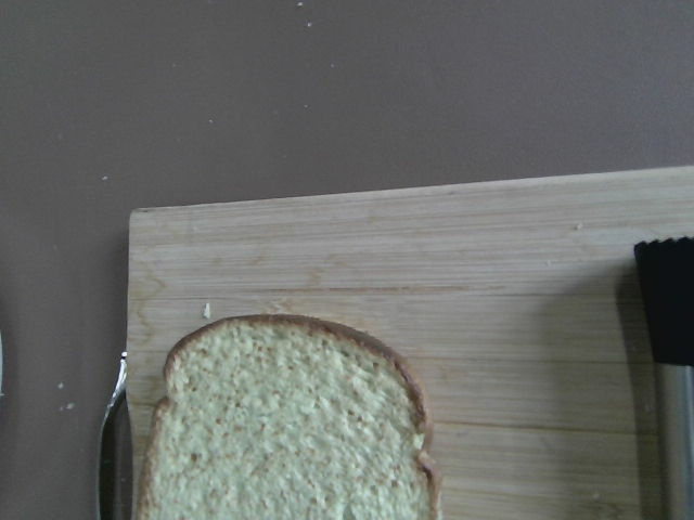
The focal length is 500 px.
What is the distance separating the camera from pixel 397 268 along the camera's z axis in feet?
0.626

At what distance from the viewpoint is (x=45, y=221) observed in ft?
0.867

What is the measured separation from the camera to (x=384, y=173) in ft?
0.700

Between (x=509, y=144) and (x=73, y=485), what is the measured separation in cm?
25.7

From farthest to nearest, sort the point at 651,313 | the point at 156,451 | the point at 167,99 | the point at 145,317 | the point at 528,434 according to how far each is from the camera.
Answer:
1. the point at 167,99
2. the point at 145,317
3. the point at 156,451
4. the point at 528,434
5. the point at 651,313

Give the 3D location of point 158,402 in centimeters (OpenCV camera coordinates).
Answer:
(-7.5, 5.7, 19.8)

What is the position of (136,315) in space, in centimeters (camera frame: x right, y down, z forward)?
(-9.4, 2.6, 22.3)

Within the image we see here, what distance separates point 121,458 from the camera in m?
0.235

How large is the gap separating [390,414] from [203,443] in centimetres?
7.3

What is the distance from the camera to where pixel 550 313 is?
0.174 m

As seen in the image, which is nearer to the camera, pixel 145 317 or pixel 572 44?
pixel 572 44

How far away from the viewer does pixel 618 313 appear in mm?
168

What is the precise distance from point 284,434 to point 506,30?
0.597 feet

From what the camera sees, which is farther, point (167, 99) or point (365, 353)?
point (167, 99)

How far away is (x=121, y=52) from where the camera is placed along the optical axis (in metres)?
0.260

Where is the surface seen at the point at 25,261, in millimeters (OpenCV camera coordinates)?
(-172, 2, 266)

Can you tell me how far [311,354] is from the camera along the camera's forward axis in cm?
18.3

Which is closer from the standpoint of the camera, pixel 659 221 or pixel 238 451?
pixel 659 221

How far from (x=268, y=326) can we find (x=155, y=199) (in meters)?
0.103

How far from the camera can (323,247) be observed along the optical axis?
0.200m

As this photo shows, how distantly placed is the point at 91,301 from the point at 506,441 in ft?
0.668

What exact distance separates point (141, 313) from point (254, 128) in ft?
0.322

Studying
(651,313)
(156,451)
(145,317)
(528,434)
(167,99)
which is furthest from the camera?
(167,99)
